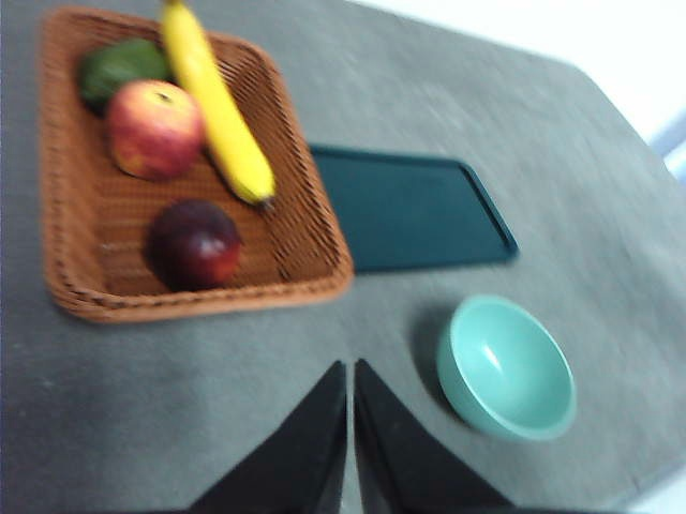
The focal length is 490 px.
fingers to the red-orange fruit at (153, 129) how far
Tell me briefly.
Around 29.4 cm, I'd say.
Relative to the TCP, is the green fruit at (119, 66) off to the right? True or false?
False.
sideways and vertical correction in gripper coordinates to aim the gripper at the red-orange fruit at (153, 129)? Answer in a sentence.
Shift 14.2 cm left and 3.5 cm up.
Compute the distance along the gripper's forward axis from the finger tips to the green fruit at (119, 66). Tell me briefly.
Approximately 30.4 cm.
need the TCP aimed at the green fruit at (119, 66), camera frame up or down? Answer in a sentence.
Nudge it up.
